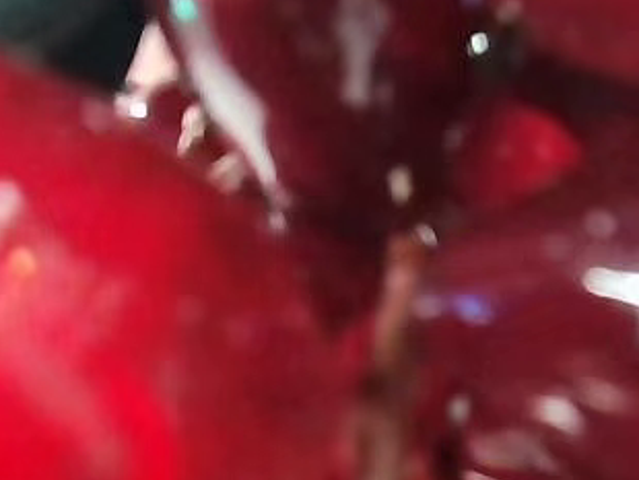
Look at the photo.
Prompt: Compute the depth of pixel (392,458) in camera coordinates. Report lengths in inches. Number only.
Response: 2.9

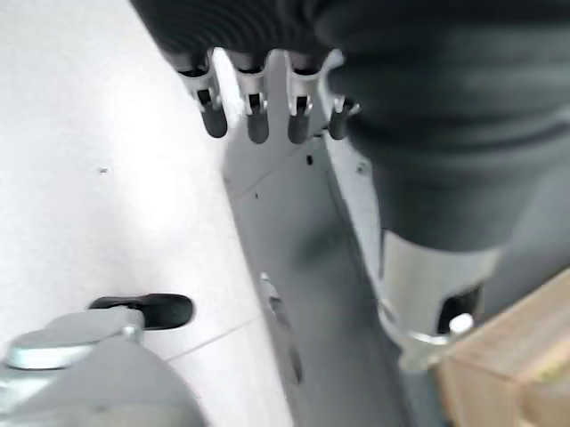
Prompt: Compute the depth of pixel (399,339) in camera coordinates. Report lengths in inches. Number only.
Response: 3.6

